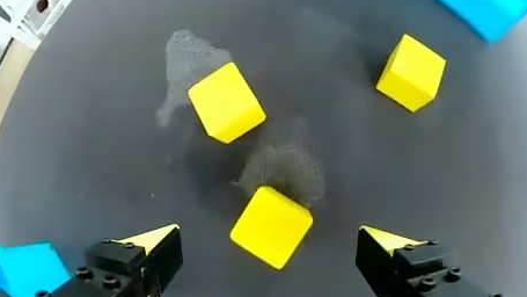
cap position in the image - No cap in this image
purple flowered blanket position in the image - Not in the image
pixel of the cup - Not in frame
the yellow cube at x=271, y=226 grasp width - 0.031 m
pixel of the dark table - x=326, y=7
